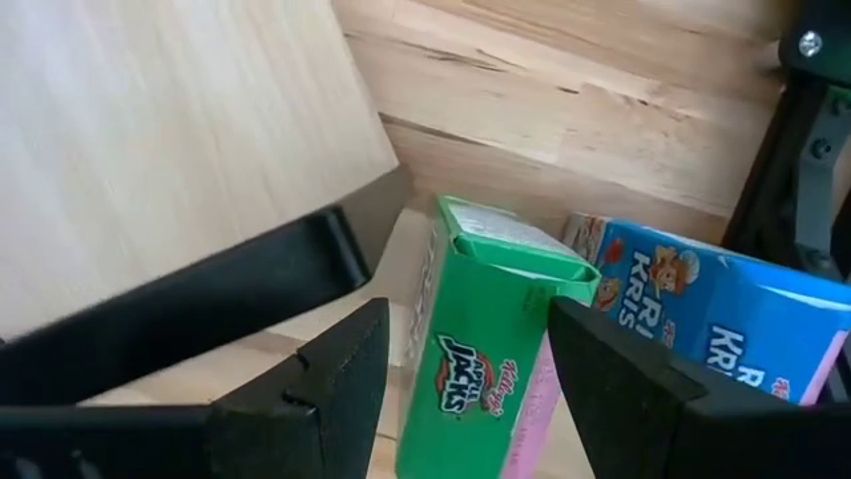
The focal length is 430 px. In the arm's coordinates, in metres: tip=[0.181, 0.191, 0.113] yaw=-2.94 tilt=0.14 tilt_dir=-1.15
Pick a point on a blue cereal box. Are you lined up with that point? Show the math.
Blue cereal box: pixel (725, 319)
Spot straight below the gripper: (475, 309)
Offset right in the picture ≈ 0.068 m
Offset up in the picture ≈ -0.004 m
Picture right, in the arm's axes = (cos(yaw), sin(yaw)) = (cos(-2.94), sin(-2.94)) = (-0.980, -0.200)
Picture up, in the arm's axes = (-sin(yaw), cos(yaw)) = (0.200, -0.980)
Move = offset right × picture right + offset up × picture up = 0.068 × (-0.980, -0.200) + (-0.004) × (0.200, -0.980) = (-0.067, -0.010) m
Goal = tip + move = (0.181, 0.191) + (-0.067, -0.010) = (0.114, 0.181) m
Length of the move = √((-0.067)² + (-0.010)²) = 0.068 m
Lined up (within 0.02 m)? 0.068 ≥ 0.02, so no
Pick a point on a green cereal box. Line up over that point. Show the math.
Green cereal box: pixel (486, 347)
Spot straight below the gripper: (475, 309)
Offset right in the picture ≈ 0.003 m
Offset up in the picture ≈ -0.011 m
Picture right, in the arm's axes = (cos(yaw), sin(yaw)) = (cos(-2.94), sin(-2.94)) = (-0.980, -0.200)
Picture up, in the arm's axes = (-sin(yaw), cos(yaw)) = (0.200, -0.980)
Move = offset right × picture right + offset up × picture up = 0.003 × (-0.980, -0.200) + (-0.011) × (0.200, -0.980) = (-0.005, 0.010) m
Goal = tip + move = (0.181, 0.191) + (-0.005, 0.010) = (0.176, 0.201) m
Length of the move = √((-0.005)² + 0.010²) = 0.011 m
Lined up to begin with (within 0.02 m)? 0.011 < 0.02, so yes
